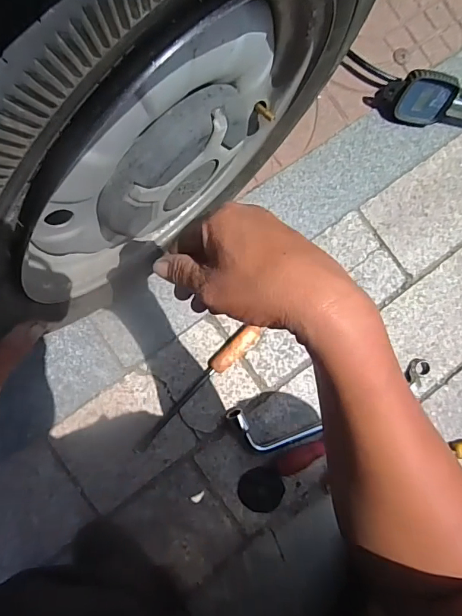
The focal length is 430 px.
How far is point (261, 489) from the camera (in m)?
0.650
